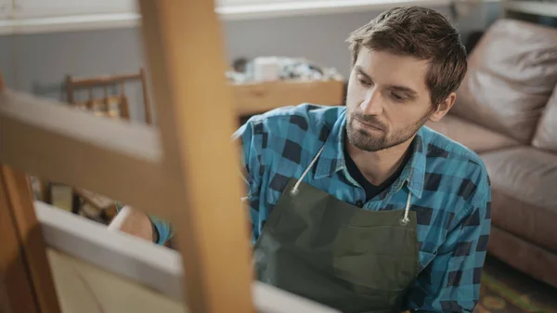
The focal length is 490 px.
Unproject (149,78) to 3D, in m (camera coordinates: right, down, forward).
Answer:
(-0.07, -0.05, 0.28)

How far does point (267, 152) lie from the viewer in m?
1.08

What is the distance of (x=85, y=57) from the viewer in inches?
101

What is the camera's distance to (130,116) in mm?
2736

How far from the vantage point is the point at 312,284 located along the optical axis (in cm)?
103

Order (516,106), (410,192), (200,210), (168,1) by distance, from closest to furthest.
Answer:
(168,1), (200,210), (410,192), (516,106)

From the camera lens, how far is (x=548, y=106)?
7.66ft

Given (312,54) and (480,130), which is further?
(312,54)

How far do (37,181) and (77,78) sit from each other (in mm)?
566

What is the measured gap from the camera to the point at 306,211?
103 cm

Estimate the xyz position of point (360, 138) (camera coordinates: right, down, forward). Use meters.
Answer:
(0.17, -0.04, 1.02)

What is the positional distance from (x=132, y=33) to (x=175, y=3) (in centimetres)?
252

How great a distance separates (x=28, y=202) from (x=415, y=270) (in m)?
0.81

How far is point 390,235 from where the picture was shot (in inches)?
40.4

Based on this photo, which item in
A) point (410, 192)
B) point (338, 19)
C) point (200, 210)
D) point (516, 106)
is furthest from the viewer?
point (338, 19)

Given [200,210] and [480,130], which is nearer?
[200,210]

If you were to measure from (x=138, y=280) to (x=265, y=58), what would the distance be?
2.46 meters

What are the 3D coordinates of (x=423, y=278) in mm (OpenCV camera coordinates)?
(331, 277, 1112)

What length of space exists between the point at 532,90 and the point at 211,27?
250cm

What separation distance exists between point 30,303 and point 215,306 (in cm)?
32

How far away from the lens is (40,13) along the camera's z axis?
98.2 inches

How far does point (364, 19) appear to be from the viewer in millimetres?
3104

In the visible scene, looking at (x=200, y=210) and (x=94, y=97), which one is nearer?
(x=200, y=210)
